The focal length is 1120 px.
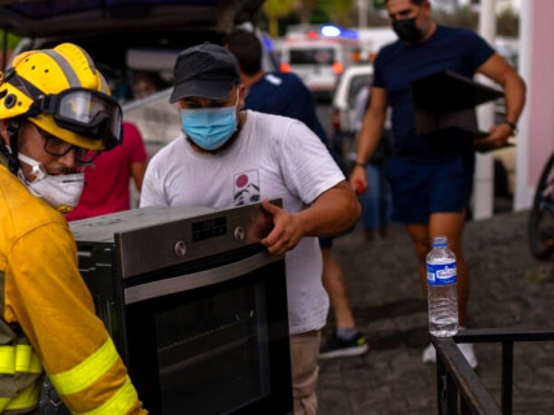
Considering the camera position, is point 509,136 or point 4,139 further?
point 509,136

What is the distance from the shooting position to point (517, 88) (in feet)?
19.1

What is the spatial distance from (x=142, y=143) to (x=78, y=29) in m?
1.55

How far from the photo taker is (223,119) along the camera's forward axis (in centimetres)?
363

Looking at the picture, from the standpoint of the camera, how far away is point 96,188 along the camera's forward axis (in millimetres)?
6070

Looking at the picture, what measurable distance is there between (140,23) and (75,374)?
5.29 meters

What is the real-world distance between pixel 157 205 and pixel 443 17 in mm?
49346

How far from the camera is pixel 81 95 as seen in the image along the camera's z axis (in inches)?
105

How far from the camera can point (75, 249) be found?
2684 millimetres

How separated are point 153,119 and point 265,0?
42.7 inches

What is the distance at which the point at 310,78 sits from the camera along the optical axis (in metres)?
37.8

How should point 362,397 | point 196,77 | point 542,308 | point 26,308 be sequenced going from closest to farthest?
point 26,308, point 196,77, point 362,397, point 542,308

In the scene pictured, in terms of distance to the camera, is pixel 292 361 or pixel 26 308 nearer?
pixel 26 308

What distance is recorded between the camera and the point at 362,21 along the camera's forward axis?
69.5 m

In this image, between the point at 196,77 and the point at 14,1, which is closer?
the point at 196,77

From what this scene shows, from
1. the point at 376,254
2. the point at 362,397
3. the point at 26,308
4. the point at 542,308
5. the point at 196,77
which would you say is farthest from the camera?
the point at 376,254

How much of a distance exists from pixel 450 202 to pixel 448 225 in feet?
0.37

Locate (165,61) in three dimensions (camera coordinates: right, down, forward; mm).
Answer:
(-861, -1127, 8666)

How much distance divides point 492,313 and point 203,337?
4325 mm

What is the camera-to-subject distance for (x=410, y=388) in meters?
5.79

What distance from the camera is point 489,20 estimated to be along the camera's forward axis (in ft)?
35.5

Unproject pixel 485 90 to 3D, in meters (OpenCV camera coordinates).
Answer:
(1.00, -0.56, 5.40)

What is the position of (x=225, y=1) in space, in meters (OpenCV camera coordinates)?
(-0.34, -1.35, 7.37)
